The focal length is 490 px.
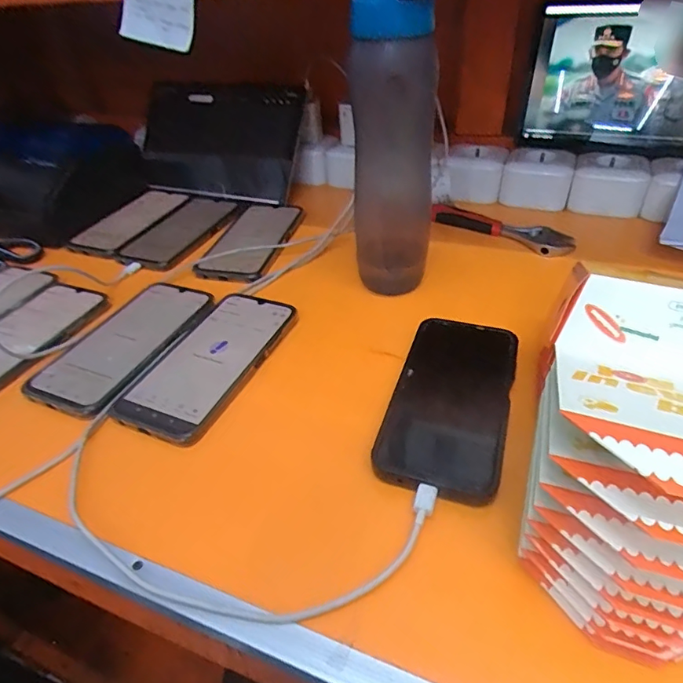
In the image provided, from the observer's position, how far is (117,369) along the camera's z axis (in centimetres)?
40.1

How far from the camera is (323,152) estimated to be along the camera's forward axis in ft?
2.290

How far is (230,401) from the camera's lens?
0.376 m

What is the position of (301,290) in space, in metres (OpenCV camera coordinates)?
(-0.040, -0.052, 0.493)

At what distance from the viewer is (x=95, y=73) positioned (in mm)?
849

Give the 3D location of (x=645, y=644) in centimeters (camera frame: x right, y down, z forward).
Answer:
(14.1, 14.1, 22.8)

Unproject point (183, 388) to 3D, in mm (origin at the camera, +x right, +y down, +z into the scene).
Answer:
(-123, 36, 379)

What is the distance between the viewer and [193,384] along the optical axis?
380 millimetres

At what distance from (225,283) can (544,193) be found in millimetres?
406

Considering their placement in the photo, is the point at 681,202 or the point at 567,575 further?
the point at 681,202

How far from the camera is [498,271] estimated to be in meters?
0.514

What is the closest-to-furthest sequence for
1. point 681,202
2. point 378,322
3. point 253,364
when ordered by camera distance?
point 253,364
point 378,322
point 681,202

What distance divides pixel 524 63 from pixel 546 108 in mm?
60

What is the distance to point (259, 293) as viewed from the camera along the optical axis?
0.493 metres

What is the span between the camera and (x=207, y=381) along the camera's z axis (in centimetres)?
38.2

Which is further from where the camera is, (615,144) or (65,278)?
(615,144)

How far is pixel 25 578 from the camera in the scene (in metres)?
0.806

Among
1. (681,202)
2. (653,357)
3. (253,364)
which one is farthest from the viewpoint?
(681,202)

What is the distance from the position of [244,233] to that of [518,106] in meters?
0.392

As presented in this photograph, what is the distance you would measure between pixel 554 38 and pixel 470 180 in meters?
0.187

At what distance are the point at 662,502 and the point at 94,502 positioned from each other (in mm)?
323

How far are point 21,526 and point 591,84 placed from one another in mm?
715

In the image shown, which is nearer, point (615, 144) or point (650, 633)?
point (650, 633)
